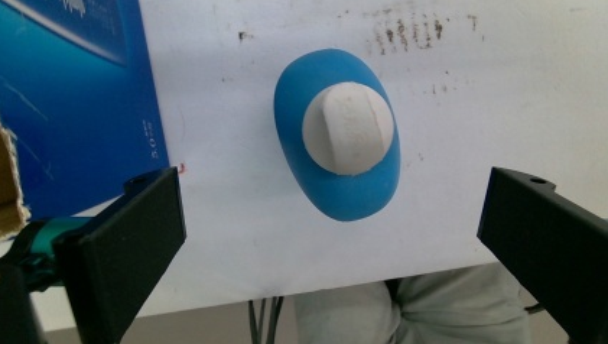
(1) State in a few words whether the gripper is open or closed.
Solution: Open
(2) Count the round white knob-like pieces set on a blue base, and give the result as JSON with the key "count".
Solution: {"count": 1}
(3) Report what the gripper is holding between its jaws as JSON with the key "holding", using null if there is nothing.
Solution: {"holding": null}
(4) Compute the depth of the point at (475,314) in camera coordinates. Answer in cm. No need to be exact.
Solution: 44 centimetres
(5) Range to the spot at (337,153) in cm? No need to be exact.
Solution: 11 centimetres
